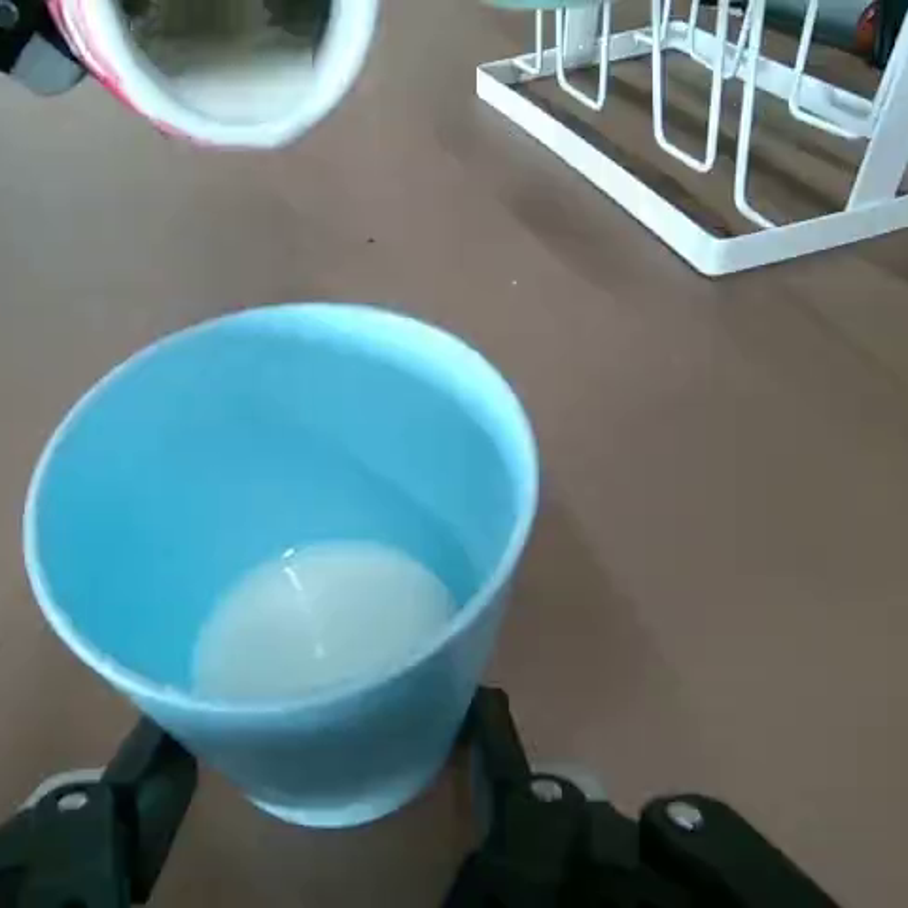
* **sideways offset of the light-blue cup from fingertips (cm; count left as positive):** 1.4
* **range to the light-blue cup (cm):** 14.4
